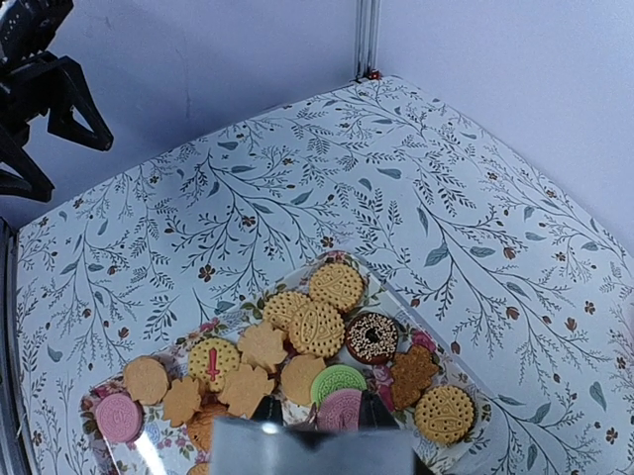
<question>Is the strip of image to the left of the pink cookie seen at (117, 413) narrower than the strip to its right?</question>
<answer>Yes</answer>
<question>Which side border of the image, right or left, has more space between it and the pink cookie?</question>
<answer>Right</answer>
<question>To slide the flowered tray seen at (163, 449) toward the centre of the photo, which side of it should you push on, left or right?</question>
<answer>Left</answer>
